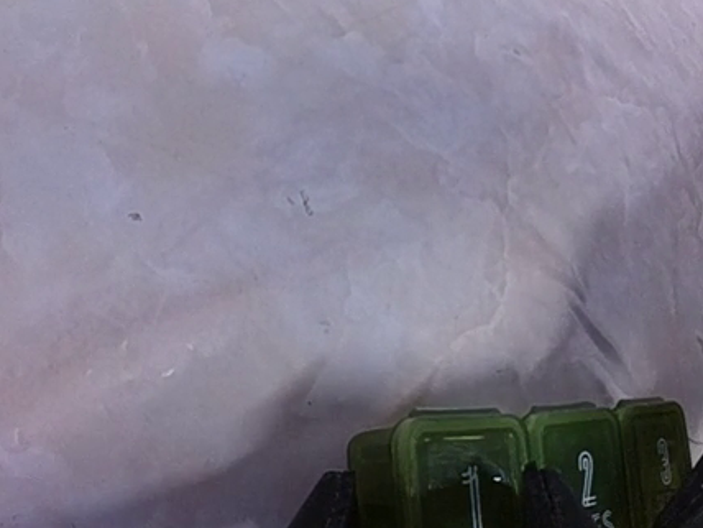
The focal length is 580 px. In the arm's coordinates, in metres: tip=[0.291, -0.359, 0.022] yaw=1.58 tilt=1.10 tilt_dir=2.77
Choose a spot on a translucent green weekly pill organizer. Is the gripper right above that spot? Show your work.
Translucent green weekly pill organizer: pixel (439, 477)
Spot straight below the gripper: (439, 493)
Error right in the picture ≈ -0.005 m
Error up in the picture ≈ 0.003 m
Picture right, in the arm's axes = (cos(yaw), sin(yaw)) = (cos(1.58), sin(1.58)) = (-0.009, 1.000)
Picture up, in the arm's axes = (-sin(yaw), cos(yaw)) = (-1.000, -0.009)
Move = error right × picture right + error up × picture up = -0.005 × (-0.009, 1.000) + 0.003 × (-1.000, -0.009) = (-0.003, -0.005) m
Goal = tip + move = (0.291, -0.359) + (-0.003, -0.005) = (0.288, -0.364) m
Length of the move = √((-0.003)² + (-0.005)²) = 0.006 m
Lined up (within 0.02 m)? 0.006 < 0.02, so yes
